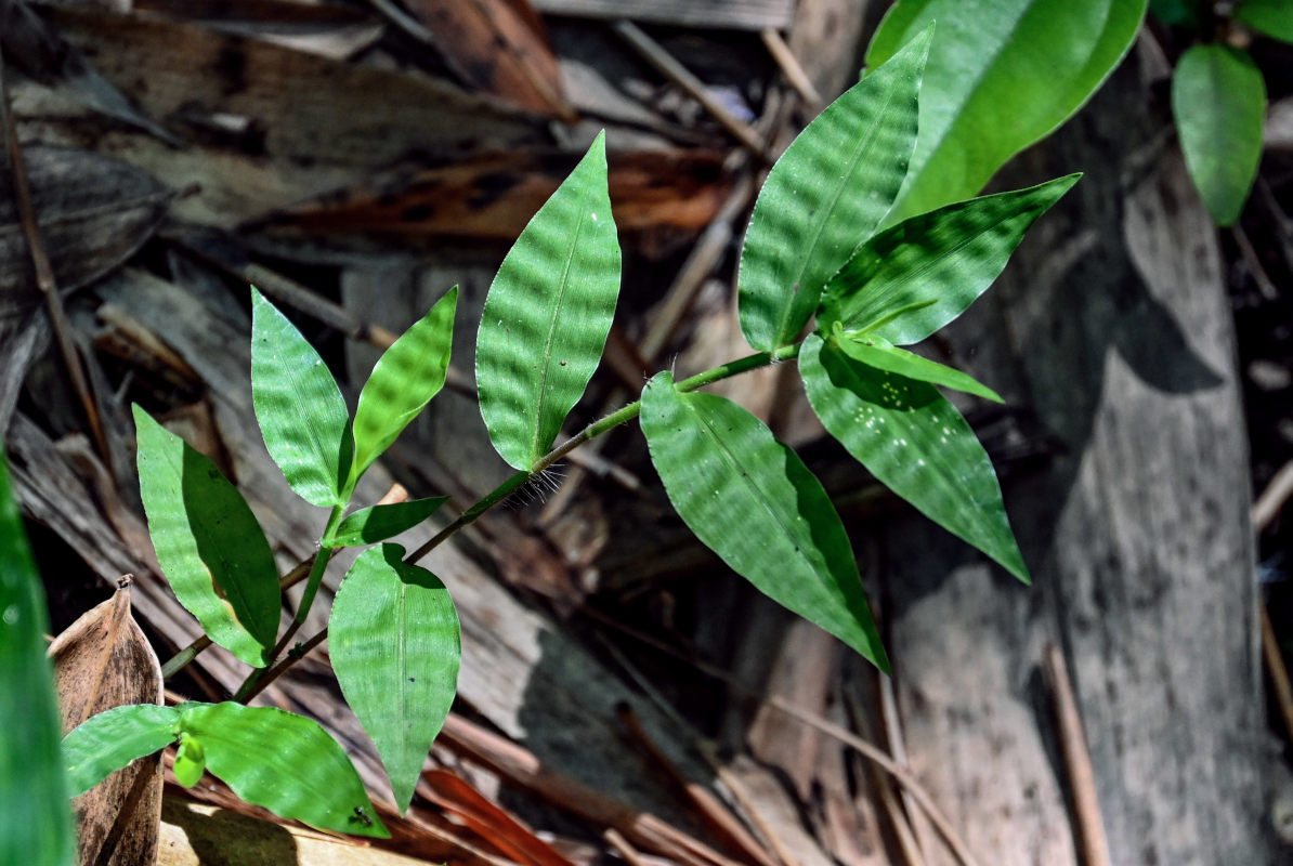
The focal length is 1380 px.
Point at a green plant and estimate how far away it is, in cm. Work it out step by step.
Location: (531, 418)
Endpoints: (65, 744), (1073, 178)
Apparent size = sqrt((1073 - 65)**2 + (744 - 178)**2) = 1156 px
Actual size ~ 15.0 cm
Distance = focal length * actual size / apparent size = 1380 * 15.0 / 1156 = 17.9 cm
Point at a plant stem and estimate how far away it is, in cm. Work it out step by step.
Location: (457, 524)
Endpoints: (167, 673), (798, 343)
Apparent size = sqrt((798 - 167)**2 + (673 - 343)**2) = 712 px
Actual size ~ 9.4 cm
Distance = focal length * actual size / apparent size = 1380 * 9.4 / 712 = 18.2 cm
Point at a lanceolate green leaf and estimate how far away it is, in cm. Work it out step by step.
Location: (548, 314)
Endpoints: (507, 461), (603, 133)
Apparent size = sqrt((603 - 507)**2 + (461 - 133)**2) = 342 px
Actual size ~ 4.4 cm
Distance = focal length * actual size / apparent size = 1380 * 4.4 / 342 = 17.8 cm
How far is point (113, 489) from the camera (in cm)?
23.9
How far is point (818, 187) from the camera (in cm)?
18.1
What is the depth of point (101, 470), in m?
0.239
